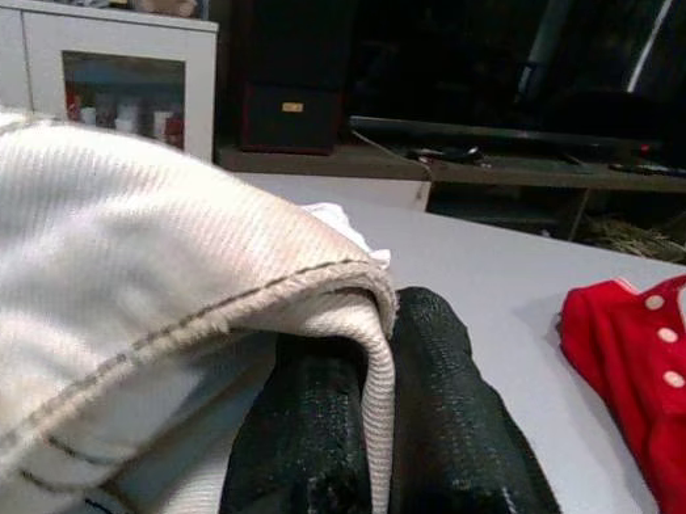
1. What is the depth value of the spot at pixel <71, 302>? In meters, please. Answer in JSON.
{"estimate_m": 0.068}
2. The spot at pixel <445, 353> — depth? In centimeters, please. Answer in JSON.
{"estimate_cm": 7.3}
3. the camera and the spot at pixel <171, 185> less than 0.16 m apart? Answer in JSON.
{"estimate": true}
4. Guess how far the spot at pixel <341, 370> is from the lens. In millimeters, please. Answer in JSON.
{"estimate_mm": 68}
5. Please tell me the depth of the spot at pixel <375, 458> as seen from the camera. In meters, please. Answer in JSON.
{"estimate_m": 0.069}
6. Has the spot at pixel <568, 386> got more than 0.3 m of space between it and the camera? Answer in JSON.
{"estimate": true}
